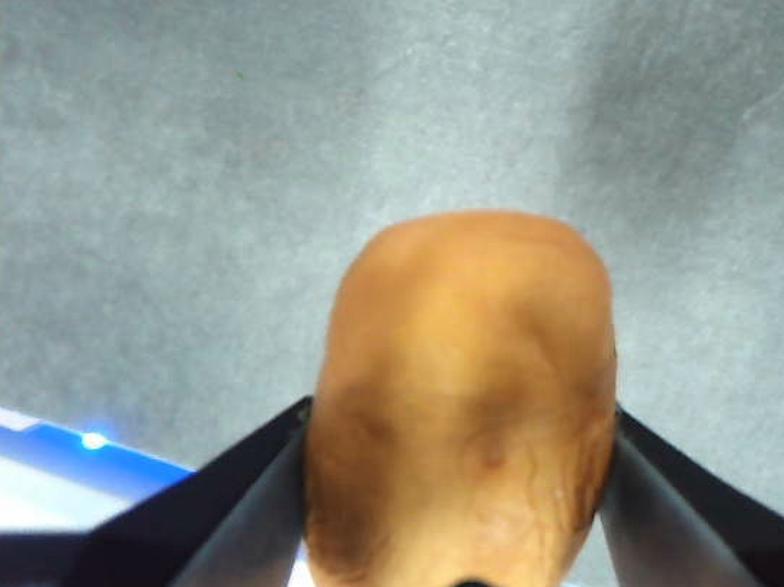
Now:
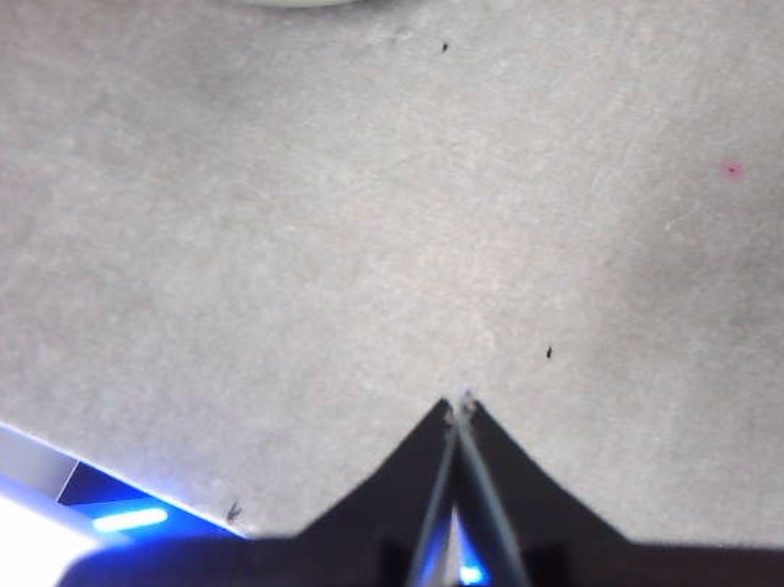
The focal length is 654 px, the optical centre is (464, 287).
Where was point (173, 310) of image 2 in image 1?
[163, 291]
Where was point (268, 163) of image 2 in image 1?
[220, 100]
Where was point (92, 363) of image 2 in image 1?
[99, 356]
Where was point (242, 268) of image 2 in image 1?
[223, 236]
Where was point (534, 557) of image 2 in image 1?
on the gripper
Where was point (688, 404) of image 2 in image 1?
[770, 341]
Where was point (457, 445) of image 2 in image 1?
on the gripper
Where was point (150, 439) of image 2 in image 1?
[178, 425]
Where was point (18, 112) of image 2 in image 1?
out of view
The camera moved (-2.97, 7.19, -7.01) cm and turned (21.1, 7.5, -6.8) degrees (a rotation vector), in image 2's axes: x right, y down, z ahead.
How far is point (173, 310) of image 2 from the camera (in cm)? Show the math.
Match in image 1: (163, 291)
Lens distortion: small
Without the rotation = (163, 291) rotated by (-21.1, -7.5, 6.8) degrees = (13, 506)
Parallax in y = 506 - 310 = 196 px
Pixels from centre = 506 - 287 = 219 px
Depth = (focal length * move down - pixels from centre * move ahead) / parallax = (654 * 7.19 - 219 * (-7.01)) / 196 = (4702.26 - (-1535.19)) / 196 = 6237.45 / 196 = 31.8 cm
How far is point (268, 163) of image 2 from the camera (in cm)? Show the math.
Match in image 1: (220, 100)
Lens distortion: small
Without the rotation = (220, 100) rotated by (-21.1, -7.5, 6.8) degrees = (140, 309)
Parallax in y = 309 - 163 = 146 px
Pixels from centre = 309 - 287 = 22 px
Depth = (focal length * move down - pixels from centre * move ahead) / parallax = (654 * 7.19 - 22 * (-7.01)) / 146 = (4702.26 - (-154.22)) / 146 = 4856.48 / 146 = 33.3 cm
